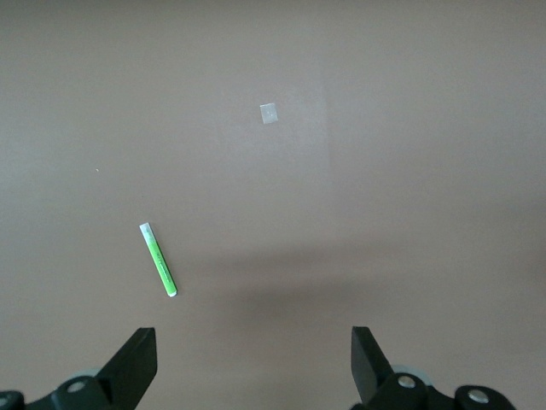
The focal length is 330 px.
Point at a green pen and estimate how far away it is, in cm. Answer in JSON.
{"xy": [154, 249], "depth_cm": 55.9}
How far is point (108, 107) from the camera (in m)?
0.54
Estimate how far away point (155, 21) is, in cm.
52.6
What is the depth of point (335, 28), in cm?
51.3
